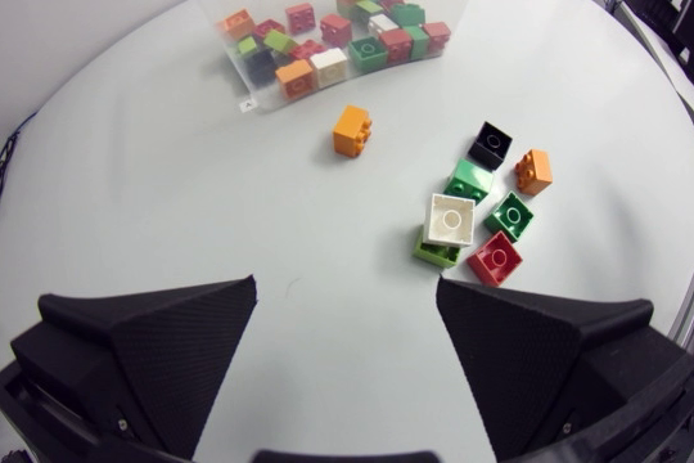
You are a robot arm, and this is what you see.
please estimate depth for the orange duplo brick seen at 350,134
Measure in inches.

8.9

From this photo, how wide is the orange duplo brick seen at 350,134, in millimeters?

27

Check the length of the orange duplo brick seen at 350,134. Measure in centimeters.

4.3

